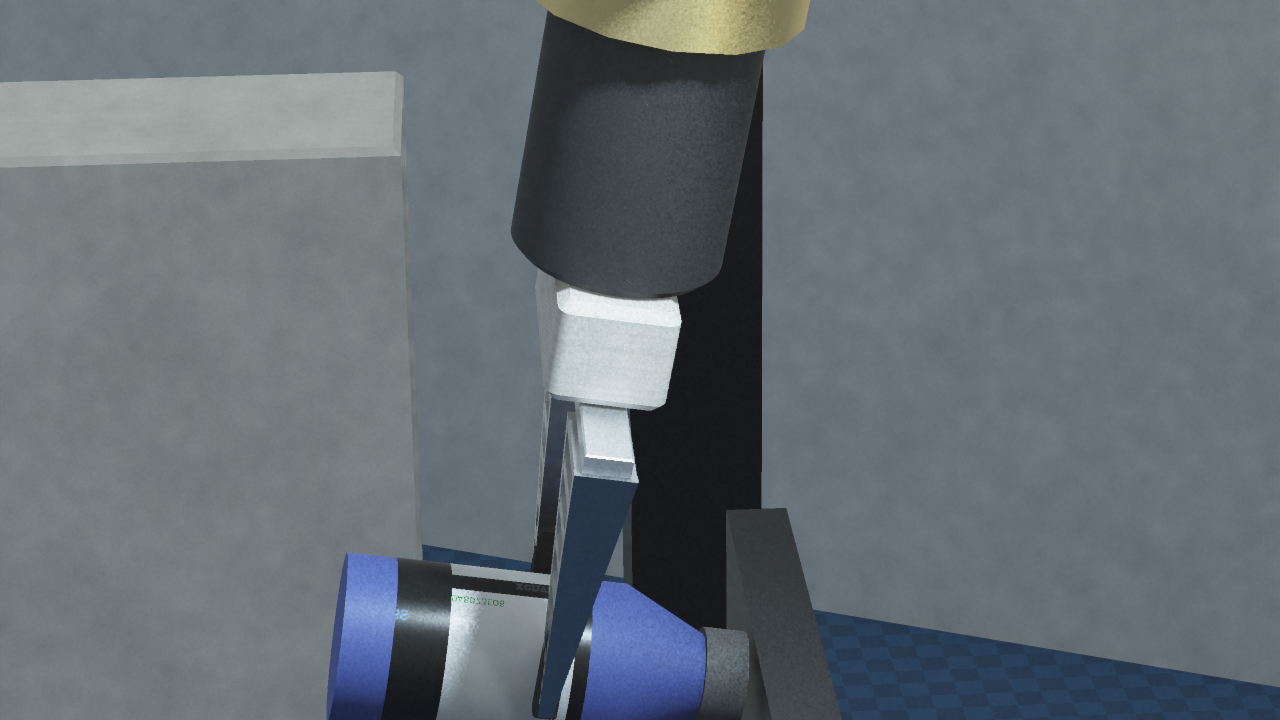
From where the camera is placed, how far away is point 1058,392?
287.4 cm

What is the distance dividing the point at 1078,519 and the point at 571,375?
82.71 inches

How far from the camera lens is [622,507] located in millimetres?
850

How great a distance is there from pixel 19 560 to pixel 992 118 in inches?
55.44

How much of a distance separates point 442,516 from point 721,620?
148.7cm

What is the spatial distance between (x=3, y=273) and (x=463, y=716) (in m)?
0.685

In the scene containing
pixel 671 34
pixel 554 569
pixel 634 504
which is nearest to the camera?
pixel 671 34

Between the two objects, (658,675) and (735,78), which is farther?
(658,675)

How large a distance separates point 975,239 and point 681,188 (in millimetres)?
2034

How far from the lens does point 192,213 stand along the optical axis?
5.024ft

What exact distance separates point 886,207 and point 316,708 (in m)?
1.346

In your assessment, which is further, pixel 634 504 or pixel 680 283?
pixel 634 504

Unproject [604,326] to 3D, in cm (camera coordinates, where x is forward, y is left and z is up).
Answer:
(85.3, 1.0, 0.9)

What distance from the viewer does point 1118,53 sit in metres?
2.741

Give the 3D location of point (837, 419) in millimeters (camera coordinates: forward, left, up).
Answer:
(2973, -188, -57)

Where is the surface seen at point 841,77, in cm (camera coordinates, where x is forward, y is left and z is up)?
(285.1, -18.4, 25.8)

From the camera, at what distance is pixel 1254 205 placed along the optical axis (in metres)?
2.740

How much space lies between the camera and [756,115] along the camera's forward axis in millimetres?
1618

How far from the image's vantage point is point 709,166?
845 millimetres

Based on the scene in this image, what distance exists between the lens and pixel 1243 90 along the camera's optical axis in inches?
106.65

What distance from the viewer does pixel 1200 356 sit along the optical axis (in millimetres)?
2808

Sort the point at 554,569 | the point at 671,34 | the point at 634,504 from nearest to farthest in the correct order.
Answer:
the point at 671,34 < the point at 554,569 < the point at 634,504

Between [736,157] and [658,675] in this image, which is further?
[658,675]
